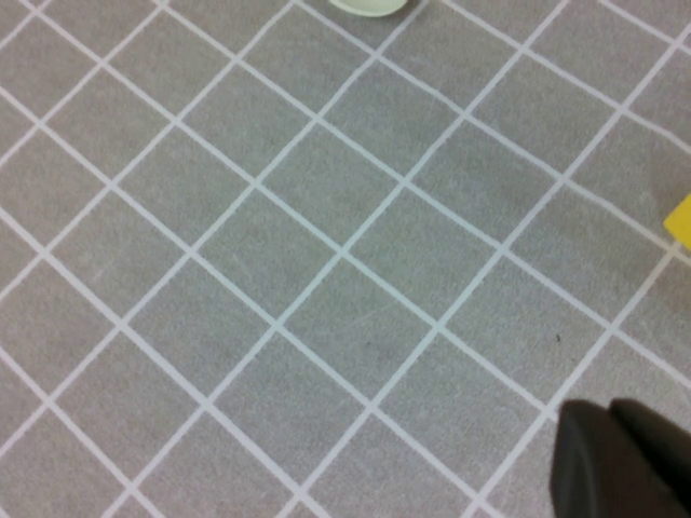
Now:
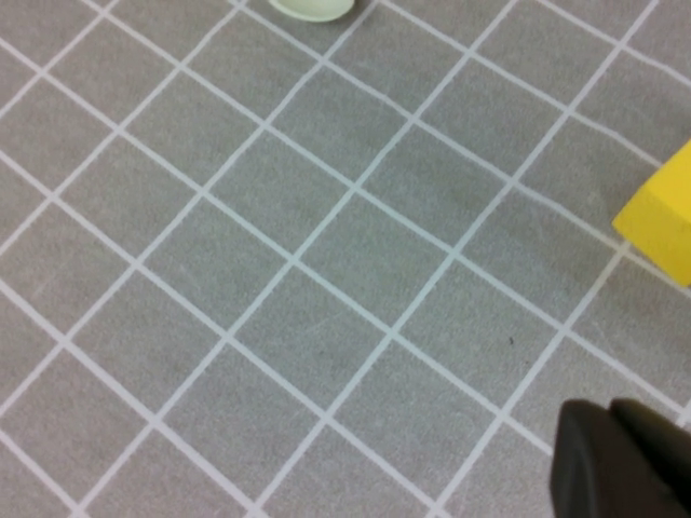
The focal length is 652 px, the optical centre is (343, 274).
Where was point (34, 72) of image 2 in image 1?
[94, 63]
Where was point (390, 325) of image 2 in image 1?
[436, 318]
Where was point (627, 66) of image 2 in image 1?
[682, 65]
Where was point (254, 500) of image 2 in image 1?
[300, 484]
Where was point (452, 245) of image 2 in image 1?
[501, 241]
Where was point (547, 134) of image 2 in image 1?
[600, 132]
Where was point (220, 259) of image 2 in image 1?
[271, 249]
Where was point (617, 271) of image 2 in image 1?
[666, 271]
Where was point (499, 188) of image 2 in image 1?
[549, 185]
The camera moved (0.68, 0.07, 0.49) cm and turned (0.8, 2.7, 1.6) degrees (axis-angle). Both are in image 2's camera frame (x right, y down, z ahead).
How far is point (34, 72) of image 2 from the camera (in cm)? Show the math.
Same point in image 1: (94, 63)
Lens distortion: small
Without the rotation = (94, 63) rotated by (-0.8, -2.7, -1.6) degrees = (54, 77)
Shift in x = 54 − 34 = 20 px
Pixels from centre = 54 − 343 = -289 px
Depth = (focal length × move right − pixels from centre × move ahead) ÷ shift = (652 × 0.68 − (-289) × 0.49) ÷ 20 = (443.36 − (-141.61)) ÷ 20 = 584.97 ÷ 20 = 29.2 cm
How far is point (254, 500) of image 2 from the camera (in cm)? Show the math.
Same point in image 1: (300, 484)
Lens distortion: small
Without the rotation = (300, 484) rotated by (-0.8, -2.7, -1.6) degrees = (275, 497)
Shift in x = 275 − 254 = 21 px
Pixels from centre = 275 − 343 = -68 px
Depth = (focal length × move right − pixels from centre × move ahead) ÷ shift = (652 × 0.68 − (-68) × 0.49) ÷ 21 = (443.36 − (-33.32)) ÷ 21 = 476.68 ÷ 21 = 22.7 cm
